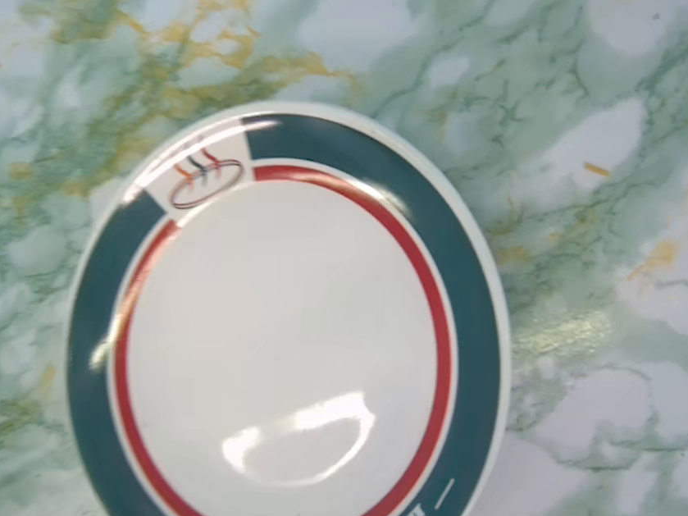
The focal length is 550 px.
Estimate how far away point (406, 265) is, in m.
0.212
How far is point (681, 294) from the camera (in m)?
0.204
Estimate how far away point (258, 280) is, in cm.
23.9
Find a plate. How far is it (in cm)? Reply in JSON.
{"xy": [288, 338], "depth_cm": 23.5}
